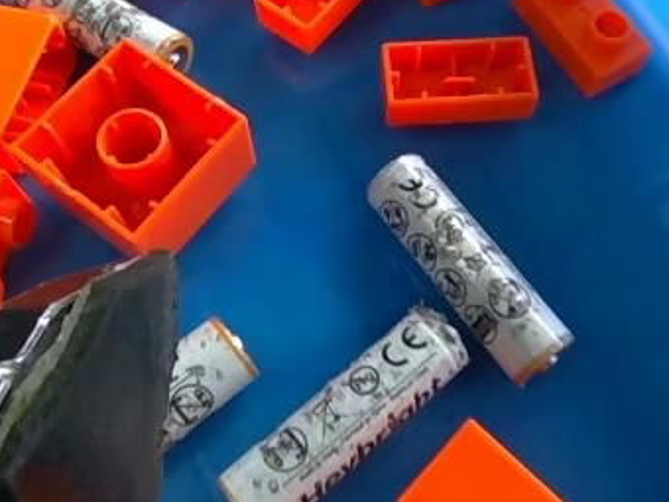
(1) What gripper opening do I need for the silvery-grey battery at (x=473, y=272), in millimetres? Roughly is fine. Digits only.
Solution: 13
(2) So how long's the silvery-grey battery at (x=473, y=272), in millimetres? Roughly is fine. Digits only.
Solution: 46
